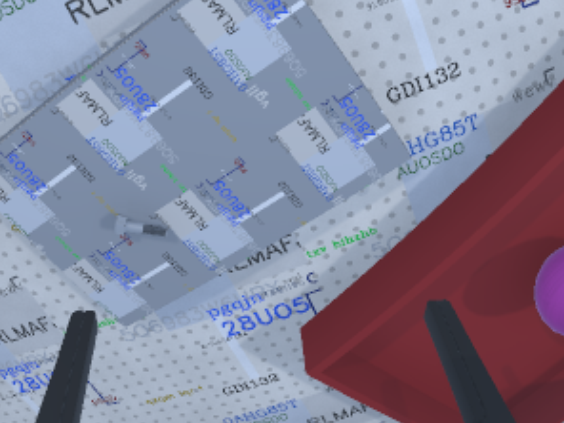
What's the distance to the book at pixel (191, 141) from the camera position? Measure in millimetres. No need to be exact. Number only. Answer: 283
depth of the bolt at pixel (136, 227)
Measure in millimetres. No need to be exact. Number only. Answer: 299
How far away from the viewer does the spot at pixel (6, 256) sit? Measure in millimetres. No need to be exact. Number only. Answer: 332
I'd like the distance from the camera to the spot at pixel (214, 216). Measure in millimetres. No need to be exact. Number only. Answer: 307
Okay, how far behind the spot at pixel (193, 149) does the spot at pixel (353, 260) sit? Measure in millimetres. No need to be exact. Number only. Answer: 64
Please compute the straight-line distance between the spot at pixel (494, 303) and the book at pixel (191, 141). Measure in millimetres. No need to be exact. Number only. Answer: 222
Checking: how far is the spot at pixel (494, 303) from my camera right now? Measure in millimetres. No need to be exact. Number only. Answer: 377
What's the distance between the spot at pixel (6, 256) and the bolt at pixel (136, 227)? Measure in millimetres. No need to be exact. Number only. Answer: 95
